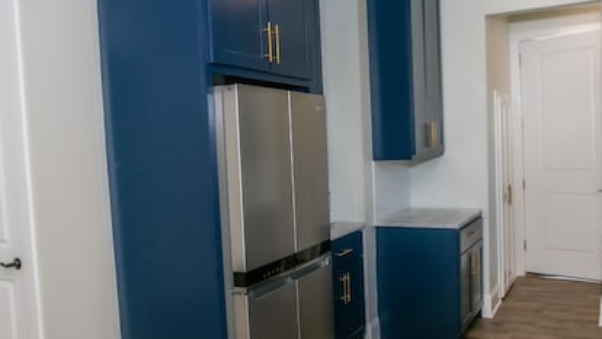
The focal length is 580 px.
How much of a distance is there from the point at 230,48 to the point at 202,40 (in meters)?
0.15

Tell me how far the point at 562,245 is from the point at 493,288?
1.37 metres

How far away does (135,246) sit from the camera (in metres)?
2.58

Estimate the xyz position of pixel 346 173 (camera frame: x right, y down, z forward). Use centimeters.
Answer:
(32, 3, 403)

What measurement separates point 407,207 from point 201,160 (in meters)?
2.83

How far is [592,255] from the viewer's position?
556 cm

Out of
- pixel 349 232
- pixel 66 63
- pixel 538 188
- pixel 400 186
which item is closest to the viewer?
pixel 66 63

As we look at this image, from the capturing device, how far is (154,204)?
8.23ft

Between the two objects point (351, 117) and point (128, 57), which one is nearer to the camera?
point (128, 57)

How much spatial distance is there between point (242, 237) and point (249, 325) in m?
0.37

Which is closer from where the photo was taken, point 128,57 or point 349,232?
point 128,57

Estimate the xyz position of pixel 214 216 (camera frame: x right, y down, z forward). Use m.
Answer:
(-0.35, 0.19, 2.35)

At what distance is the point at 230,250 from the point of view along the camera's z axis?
2.39 metres

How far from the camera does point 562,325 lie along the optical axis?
14.3ft

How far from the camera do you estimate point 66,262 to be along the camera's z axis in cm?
284

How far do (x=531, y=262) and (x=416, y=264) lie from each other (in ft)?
8.17

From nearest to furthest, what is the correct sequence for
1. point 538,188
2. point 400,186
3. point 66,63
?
point 66,63
point 400,186
point 538,188

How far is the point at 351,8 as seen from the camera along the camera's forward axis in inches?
156

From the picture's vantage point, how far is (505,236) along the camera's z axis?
5.28 metres

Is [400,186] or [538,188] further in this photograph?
[538,188]

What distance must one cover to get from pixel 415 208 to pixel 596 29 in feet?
8.22

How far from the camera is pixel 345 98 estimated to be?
159 inches

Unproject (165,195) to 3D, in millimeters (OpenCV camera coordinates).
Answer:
(-578, 112, 2473)
